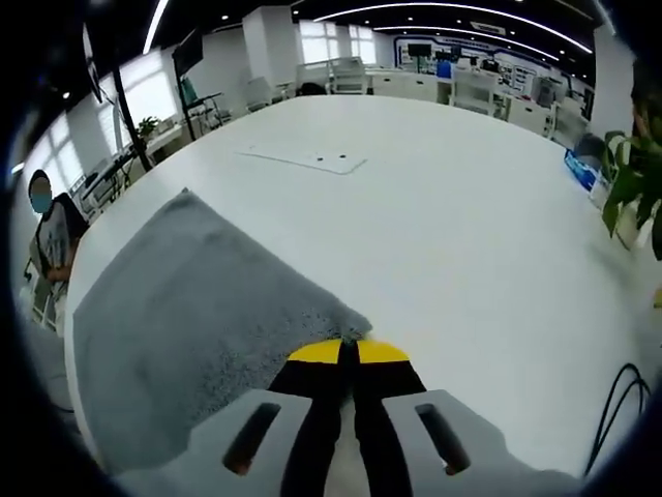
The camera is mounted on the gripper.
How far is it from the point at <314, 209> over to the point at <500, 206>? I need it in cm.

Looks like 23.1 centimeters.

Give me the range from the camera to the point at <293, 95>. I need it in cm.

I'd say 248.7 centimeters.

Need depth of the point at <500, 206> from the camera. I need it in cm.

21.8 centimeters from the camera.

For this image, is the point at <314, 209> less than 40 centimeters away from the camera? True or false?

true

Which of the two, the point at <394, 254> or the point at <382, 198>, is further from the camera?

My answer is the point at <382, 198>.

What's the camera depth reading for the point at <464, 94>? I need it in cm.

I'd estimate 160.4 centimeters.

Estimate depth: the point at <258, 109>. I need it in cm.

Its depth is about 276.0 centimeters.

